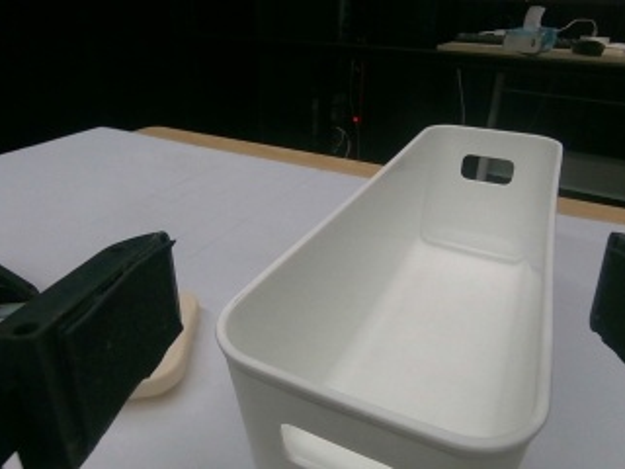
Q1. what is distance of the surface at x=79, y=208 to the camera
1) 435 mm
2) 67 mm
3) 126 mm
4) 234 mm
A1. 1

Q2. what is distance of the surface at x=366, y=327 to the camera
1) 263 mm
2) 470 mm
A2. 1

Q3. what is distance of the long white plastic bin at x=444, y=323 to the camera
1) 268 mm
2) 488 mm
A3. 1

